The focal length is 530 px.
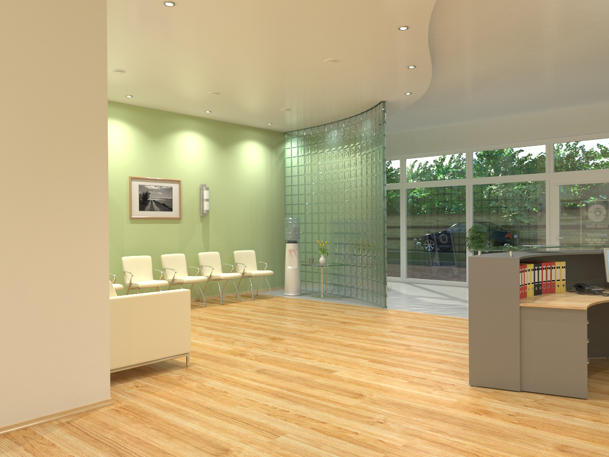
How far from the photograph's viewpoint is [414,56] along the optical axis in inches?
248

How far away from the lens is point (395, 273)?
12.6 meters

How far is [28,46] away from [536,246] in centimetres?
451

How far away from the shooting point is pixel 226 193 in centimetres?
1012

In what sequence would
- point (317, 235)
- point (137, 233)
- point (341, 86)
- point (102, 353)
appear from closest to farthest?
point (102, 353), point (341, 86), point (137, 233), point (317, 235)

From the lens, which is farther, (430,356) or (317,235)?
(317,235)

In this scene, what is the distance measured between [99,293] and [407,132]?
952 cm

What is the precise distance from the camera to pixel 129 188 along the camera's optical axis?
28.2 feet

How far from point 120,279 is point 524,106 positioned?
7.70 m

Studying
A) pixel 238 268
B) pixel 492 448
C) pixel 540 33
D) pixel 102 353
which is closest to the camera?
pixel 492 448

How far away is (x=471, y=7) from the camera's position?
524 cm

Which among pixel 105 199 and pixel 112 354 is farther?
pixel 112 354

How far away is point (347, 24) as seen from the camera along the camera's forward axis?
5.26 m

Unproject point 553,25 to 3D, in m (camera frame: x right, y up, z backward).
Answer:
(2.70, 2.20, -5.72)

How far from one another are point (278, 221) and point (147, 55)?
5511 millimetres

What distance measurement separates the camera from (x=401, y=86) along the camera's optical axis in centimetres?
764

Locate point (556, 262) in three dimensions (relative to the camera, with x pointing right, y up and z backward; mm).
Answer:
(2329, -310, -4865)

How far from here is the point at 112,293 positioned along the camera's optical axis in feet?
15.1

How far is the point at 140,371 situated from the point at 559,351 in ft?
11.9

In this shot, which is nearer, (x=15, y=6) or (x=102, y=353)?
(x=15, y=6)

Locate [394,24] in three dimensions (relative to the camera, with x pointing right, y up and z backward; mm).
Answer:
(902, 2039, -5279)

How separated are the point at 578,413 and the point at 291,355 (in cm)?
271

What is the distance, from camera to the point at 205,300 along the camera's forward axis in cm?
966
